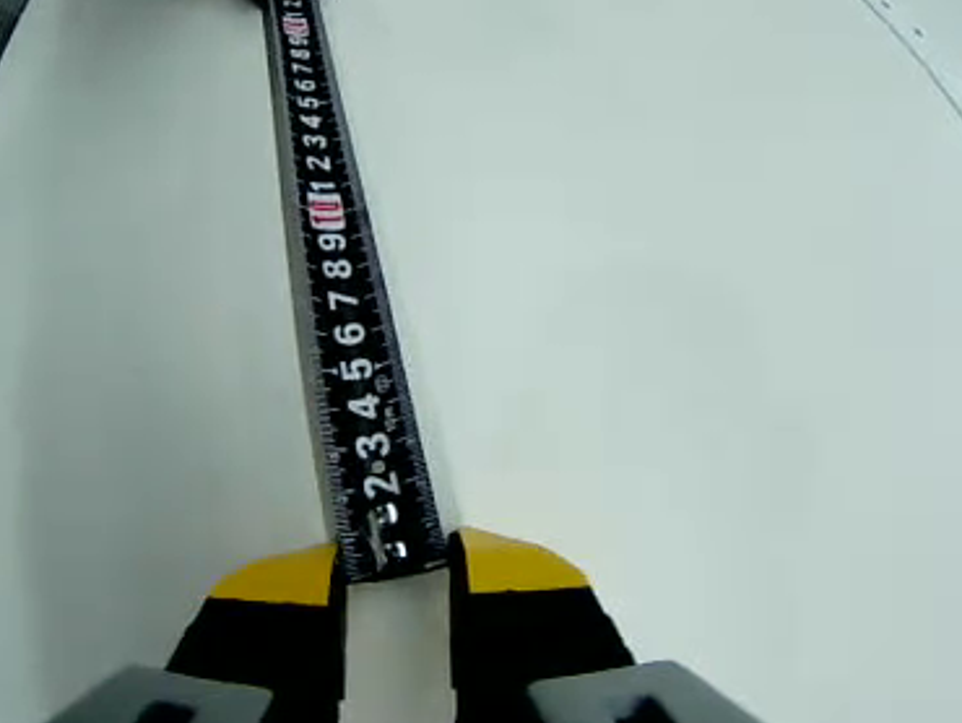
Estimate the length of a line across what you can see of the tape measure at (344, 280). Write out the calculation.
Physical size ≈ 2.5 cm
Edge pixels: (295, 292), (381, 272)
Size in the image = √((381 − 295)² + (292 − 272)²) = 88 px
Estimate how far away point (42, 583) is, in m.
0.12
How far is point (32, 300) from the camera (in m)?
0.16
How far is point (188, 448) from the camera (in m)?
0.14
